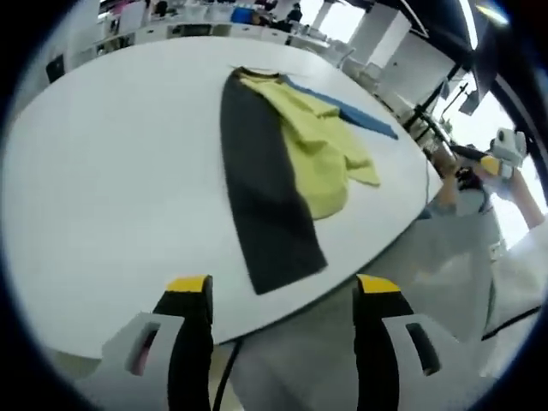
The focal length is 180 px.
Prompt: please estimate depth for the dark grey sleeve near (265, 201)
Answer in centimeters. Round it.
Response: Looks like 21 centimeters.

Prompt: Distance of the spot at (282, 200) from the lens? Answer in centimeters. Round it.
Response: Estimated at 21 centimeters.

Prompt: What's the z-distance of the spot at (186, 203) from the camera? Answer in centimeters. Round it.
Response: Looks like 18 centimeters.

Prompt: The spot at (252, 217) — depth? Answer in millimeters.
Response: 200 millimeters.

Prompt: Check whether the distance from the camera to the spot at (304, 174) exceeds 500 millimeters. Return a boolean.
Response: False

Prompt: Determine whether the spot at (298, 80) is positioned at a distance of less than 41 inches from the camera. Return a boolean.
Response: True

